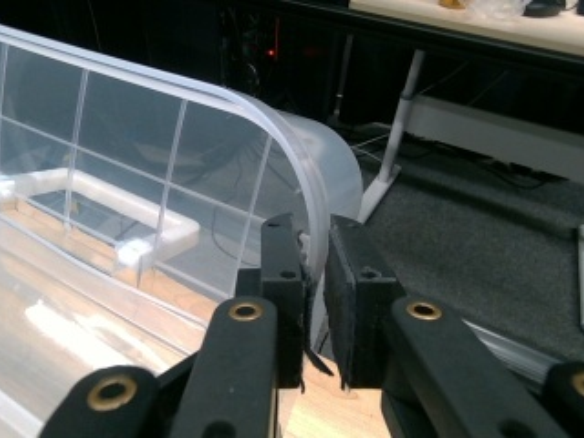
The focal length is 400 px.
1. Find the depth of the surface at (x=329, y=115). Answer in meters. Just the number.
1.801
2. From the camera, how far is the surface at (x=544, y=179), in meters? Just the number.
1.684
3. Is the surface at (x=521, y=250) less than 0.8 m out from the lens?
No
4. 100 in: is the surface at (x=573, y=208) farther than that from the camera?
No
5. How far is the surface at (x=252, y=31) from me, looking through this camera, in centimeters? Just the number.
162.5
